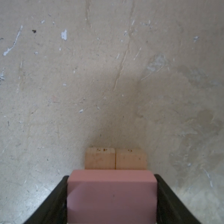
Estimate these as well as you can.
> Are the gripper fingertips closer than 3.2 cm to the pink brick at <111, 195>?
Yes.
